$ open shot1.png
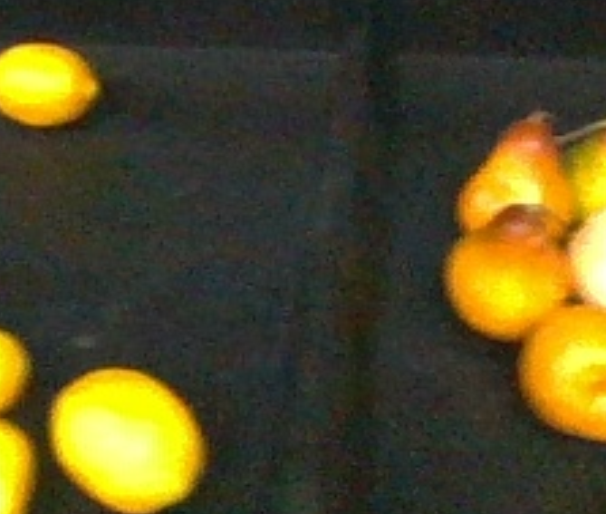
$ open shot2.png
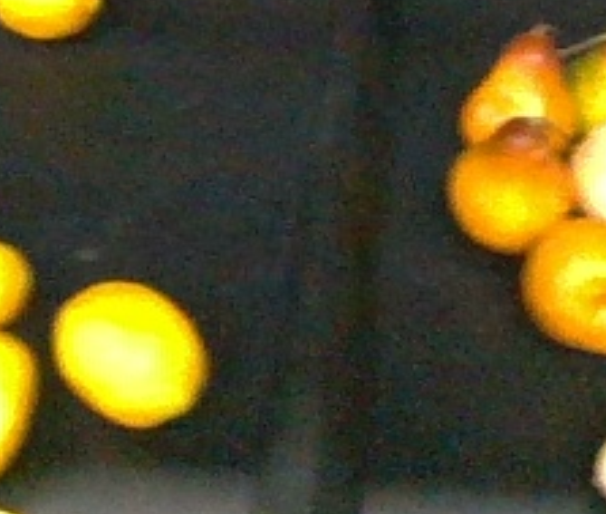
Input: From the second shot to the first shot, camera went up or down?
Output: up
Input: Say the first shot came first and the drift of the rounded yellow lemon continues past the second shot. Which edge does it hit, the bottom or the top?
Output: the top
